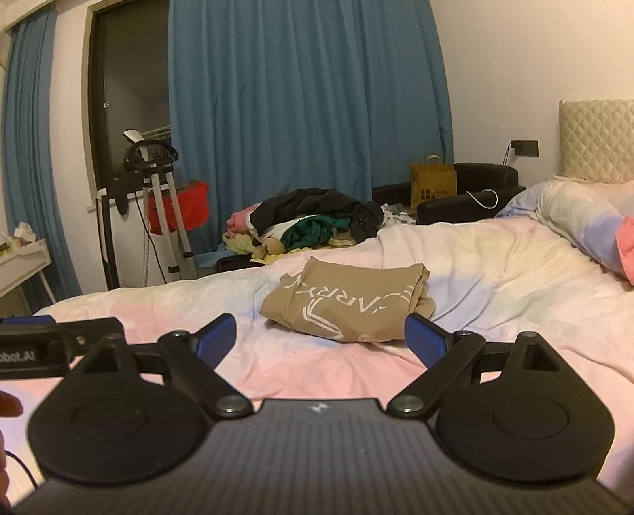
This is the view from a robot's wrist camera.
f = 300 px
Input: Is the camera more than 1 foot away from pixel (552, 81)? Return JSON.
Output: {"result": true}
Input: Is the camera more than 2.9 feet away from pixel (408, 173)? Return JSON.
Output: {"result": true}
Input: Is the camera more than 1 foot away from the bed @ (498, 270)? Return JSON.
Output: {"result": true}
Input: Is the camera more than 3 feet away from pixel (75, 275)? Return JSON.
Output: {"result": true}
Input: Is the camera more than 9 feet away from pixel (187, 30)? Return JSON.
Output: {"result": false}
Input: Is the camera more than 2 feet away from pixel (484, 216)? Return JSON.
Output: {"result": true}
